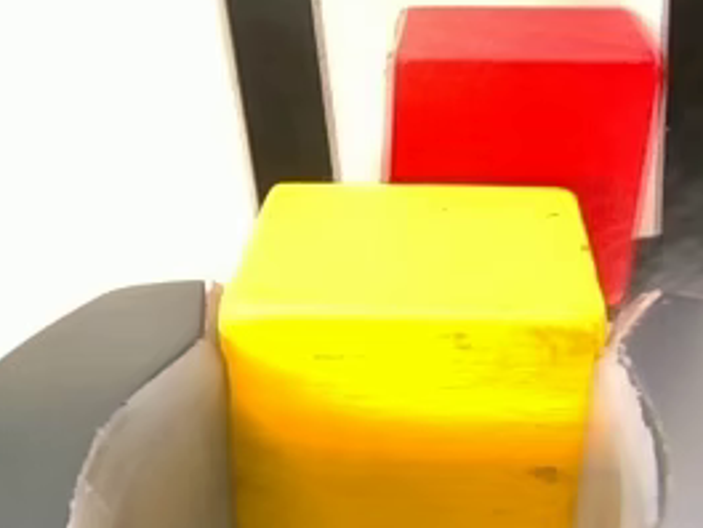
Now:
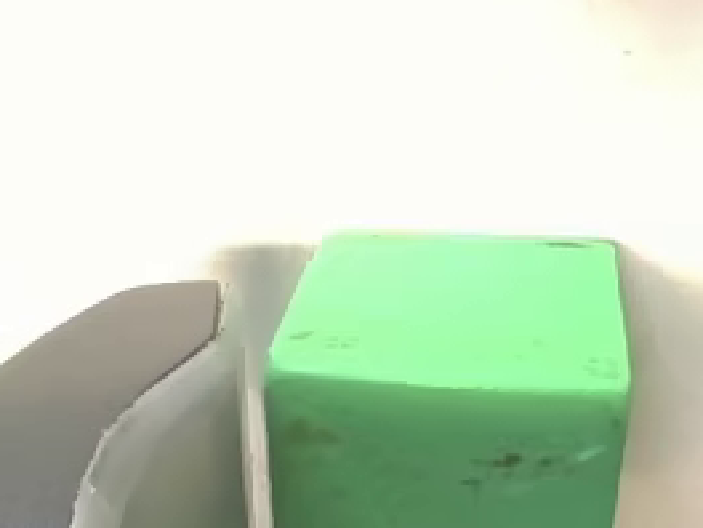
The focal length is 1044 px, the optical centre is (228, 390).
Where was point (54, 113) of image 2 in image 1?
out of view
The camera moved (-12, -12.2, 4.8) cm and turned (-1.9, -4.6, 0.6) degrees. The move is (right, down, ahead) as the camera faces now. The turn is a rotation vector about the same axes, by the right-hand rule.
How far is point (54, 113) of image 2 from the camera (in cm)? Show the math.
In image 1: out of view, so can't triangulate
Estimated depth ≈ 14.0 cm
